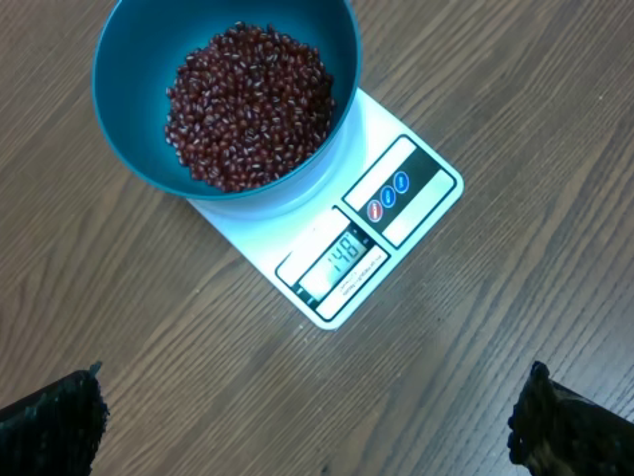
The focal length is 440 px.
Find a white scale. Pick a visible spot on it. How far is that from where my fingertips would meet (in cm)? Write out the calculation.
Where the fingertips would meet: at (312, 396), depth: about 9.5 cm
White scale: at (329, 229), depth: about 32.1 cm
Forward = object depth - fingertip depth = 32.1 - 9.5 = 22.6 cm
Right of the fingertips: about 1.0 cm
Down from the fingertips: about -4.3 cm
Total distance = sqrt(forward^2 + right^2 + down^2) = sqrt(22.6^2 + 1.0^2 + (-4.3)^2) = 23.0 cm
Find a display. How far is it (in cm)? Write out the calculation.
Position in the image: (346, 252)
Edges: (309, 292), (357, 238)
Size in pixels = sqrt((357 - 309)^2 + (292 - 238)^2) = 72 px
Physical size: about 5.3 cm
Distance = focal length * physical size / size in pixels = 440 * 5.3 / 72 = 32.4 cm
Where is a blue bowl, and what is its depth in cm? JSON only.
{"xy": [158, 28], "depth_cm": 30.3}
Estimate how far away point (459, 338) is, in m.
0.32
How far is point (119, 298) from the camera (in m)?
0.36
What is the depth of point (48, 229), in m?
0.38
